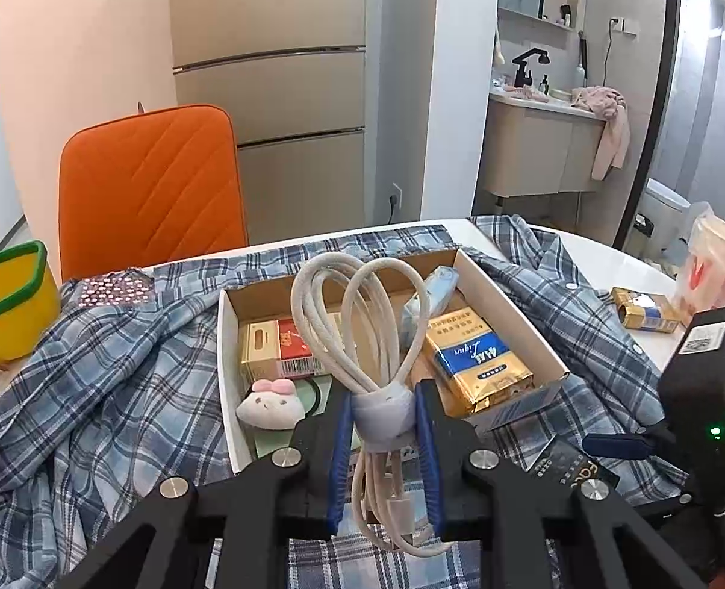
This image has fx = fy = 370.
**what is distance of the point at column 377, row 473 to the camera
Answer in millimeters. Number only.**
118

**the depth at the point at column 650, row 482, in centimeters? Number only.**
19.2

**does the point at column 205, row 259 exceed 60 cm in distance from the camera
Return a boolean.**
False

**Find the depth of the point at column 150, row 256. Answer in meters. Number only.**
0.515

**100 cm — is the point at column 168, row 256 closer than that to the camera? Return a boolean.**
True

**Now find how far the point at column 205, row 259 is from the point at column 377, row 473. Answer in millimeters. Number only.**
383

